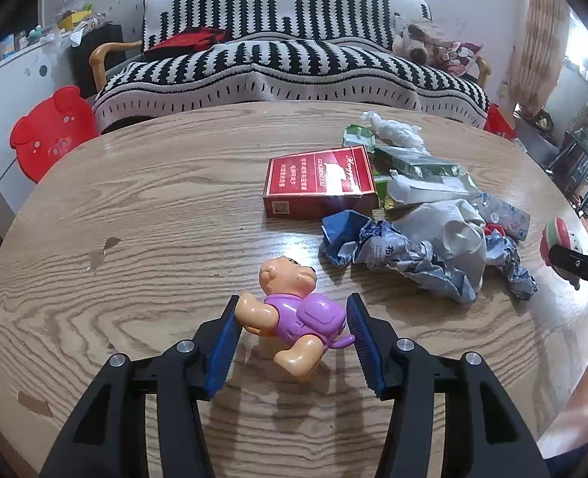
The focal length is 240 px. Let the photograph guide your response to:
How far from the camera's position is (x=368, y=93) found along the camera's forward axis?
67.9 centimetres

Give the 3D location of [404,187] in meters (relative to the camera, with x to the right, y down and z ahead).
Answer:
(0.079, -0.037, 0.157)

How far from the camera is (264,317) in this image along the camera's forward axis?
100 millimetres

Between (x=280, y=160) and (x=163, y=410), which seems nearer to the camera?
(x=163, y=410)

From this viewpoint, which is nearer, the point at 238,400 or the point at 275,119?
the point at 238,400

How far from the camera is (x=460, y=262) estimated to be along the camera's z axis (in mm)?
134

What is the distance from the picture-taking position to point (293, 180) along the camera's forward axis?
0.189 meters

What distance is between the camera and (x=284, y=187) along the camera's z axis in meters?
0.185

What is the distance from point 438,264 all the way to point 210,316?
15.1 centimetres

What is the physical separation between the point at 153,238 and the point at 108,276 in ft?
0.174

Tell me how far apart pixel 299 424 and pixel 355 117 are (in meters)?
0.379

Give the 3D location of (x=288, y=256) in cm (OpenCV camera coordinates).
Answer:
(-0.4, 1.2, 17.4)

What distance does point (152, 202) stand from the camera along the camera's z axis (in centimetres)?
20.3

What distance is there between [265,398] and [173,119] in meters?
0.396

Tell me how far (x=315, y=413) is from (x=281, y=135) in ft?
0.940

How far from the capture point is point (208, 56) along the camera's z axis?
57.9 cm

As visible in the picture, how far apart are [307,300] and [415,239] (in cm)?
9.1

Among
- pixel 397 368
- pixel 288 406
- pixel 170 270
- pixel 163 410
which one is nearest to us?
pixel 163 410

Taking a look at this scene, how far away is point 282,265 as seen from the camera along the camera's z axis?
11.8 centimetres

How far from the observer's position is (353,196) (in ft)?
0.577

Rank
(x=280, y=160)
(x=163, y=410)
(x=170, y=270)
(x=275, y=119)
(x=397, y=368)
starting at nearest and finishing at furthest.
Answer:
(x=163, y=410) < (x=397, y=368) < (x=170, y=270) < (x=280, y=160) < (x=275, y=119)

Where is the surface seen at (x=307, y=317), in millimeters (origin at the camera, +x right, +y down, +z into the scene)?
(6, 33, 98)

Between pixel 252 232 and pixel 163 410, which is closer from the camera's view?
pixel 163 410
